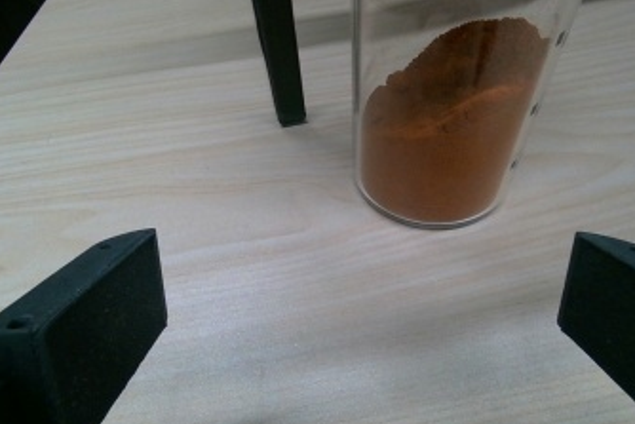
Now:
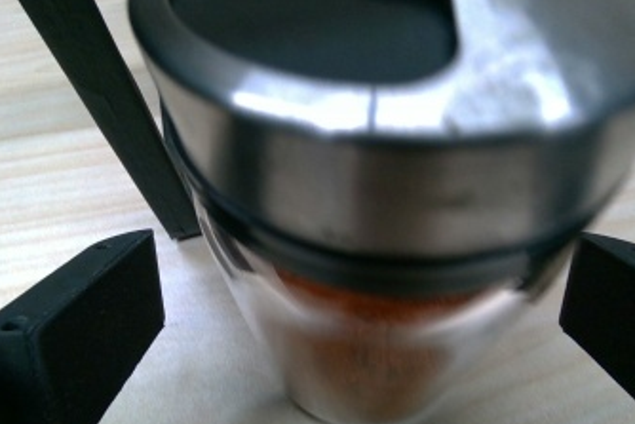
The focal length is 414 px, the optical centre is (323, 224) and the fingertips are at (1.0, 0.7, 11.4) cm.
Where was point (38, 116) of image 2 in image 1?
[168, 58]
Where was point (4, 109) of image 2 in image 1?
[141, 55]
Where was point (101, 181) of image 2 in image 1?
[220, 94]
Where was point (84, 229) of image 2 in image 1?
[209, 120]
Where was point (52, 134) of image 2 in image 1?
[179, 68]
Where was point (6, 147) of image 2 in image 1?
[145, 76]
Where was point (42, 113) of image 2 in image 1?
[170, 56]
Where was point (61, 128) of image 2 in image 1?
[186, 64]
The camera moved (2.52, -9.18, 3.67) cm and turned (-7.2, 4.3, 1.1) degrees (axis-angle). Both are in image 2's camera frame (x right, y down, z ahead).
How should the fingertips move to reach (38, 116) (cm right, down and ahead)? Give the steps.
Same point in image 1: (168, 58)
Lens distortion: small
Corrected for the turn = (168, 58) rotated by (7.2, -4.3, -1.1) degrees = (116, -9)
Shift in y = -9 − 116 = -125 px
Pixels from centre = -9 − 224 = -233 px
Depth = (focal length × move down − pixels from centre × move ahead) / shift = (414 × (-9.18) − (-233) × 3.67) / (-125) = (-3800.52 − (-855.11)) / (-125) = -2945.41 / (-125) = 23.6 cm
Right of the camera = (x − centre x) × depth / focal length = (38 − 323) × 23.6 / 414 = -16.2 cm
Down from the camera = (y − centre y) × depth / focal length = (116 − 224) × 23.6 / 414 = -6.2 cm
From the fingertips = (right, down, depth) − fingertips = (-16.2, -6.2, 23.6) − (1.0, 0.7, 11.4) = (-17.2, -6.9, 12.2) cm
Would closing now pinch that exact spot? no
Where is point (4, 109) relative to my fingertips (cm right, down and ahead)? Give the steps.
Same point in image 1: (141, 55)
Lens distortion: small
Corrected for the turn = (141, 55) rotated by (7.2, -4.3, -1.1) degrees = (85, -13)
Shift in y = -13 − 109 = -122 px
Pixels from centre = -13 − 224 = -237 px
Depth = (focal length × move down − pixels from centre × move ahead) / shift = (414 × (-9.18) − (-237) × 3.67) / (-122) = (-3800.52 − (-869.79)) / (-122) = -2930.73 / (-122) = 24.0 cm
Right of the camera ≈ -18.7 cm
Down from the camera ≈ -6.8 cm
From the fingertips = (right, down, depth) − fingertips = (-18.7, -6.8, 24.0) − (1.0, 0.7, 11.4) = (-19.7, -7.5, 12.6) cm
Would closing now pinch that exact spot? no
